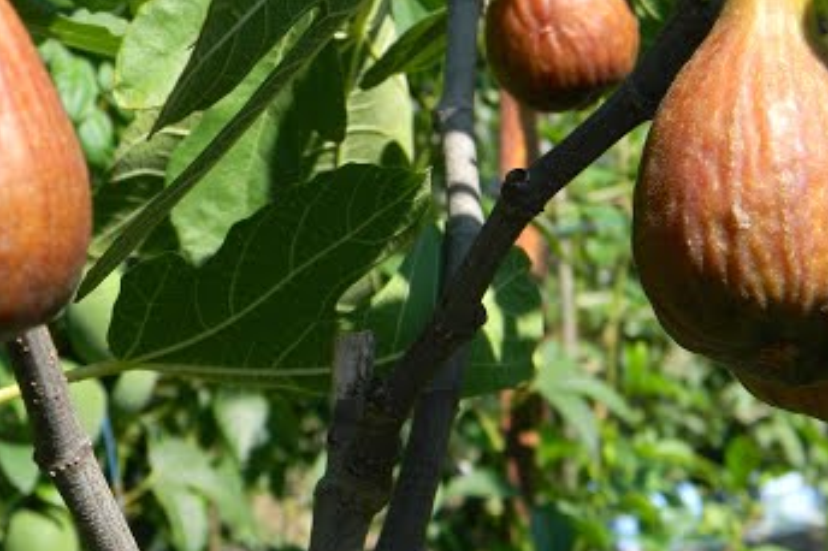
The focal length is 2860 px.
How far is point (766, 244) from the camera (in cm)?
46.7
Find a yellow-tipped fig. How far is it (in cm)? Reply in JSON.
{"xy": [769, 184], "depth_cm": 47.0}
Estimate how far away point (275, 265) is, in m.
0.586
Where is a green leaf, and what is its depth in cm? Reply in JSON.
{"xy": [268, 282], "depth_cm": 58.7}
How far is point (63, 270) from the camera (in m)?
0.413
